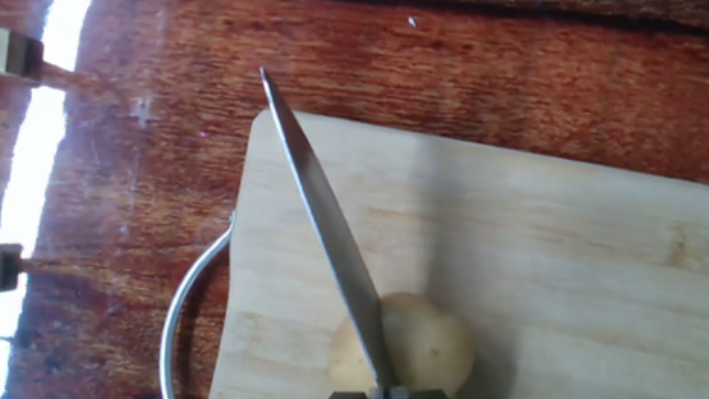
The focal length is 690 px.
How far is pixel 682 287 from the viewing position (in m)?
0.303

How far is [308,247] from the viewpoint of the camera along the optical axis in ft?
1.069

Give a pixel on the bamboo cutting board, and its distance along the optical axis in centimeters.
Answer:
(641, 325), 30.5 centimeters

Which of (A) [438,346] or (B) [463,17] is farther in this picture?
(B) [463,17]

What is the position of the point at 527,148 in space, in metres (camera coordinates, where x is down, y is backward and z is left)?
(-0.025, -0.330, -0.084)

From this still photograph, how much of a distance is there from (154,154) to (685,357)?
27.2 centimetres

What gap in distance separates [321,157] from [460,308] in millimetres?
96

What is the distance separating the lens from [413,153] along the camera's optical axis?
320mm

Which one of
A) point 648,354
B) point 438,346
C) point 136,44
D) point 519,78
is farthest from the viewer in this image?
point 136,44

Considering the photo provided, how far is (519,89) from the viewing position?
1.086 feet

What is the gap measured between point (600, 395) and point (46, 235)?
0.283 m

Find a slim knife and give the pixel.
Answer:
[324,227]

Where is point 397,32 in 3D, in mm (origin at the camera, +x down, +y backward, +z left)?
(-82, -339, -21)

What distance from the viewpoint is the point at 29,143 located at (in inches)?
14.30

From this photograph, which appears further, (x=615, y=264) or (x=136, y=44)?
(x=136, y=44)

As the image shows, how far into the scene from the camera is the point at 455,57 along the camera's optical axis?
33.5 cm

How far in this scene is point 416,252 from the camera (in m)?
0.319

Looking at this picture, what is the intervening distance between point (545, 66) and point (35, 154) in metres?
0.259

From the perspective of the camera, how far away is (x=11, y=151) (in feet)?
1.195
